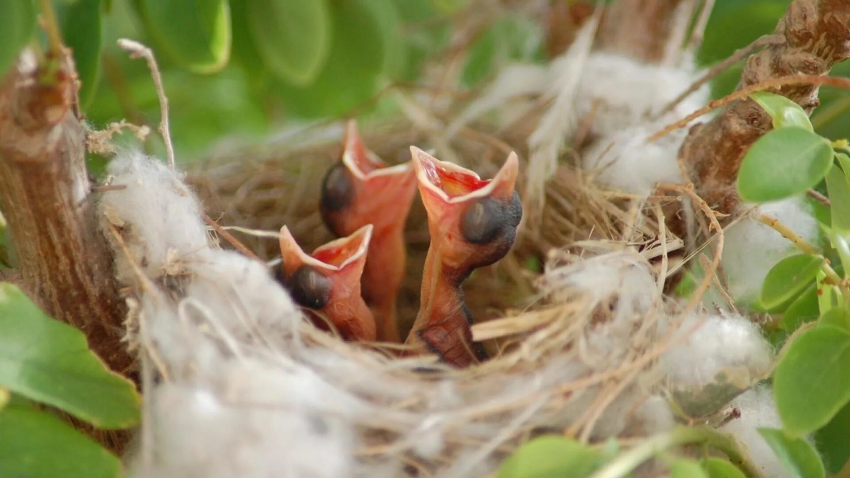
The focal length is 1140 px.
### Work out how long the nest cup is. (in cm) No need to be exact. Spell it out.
eight centimetres

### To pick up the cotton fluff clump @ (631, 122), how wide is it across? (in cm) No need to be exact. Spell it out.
two centimetres

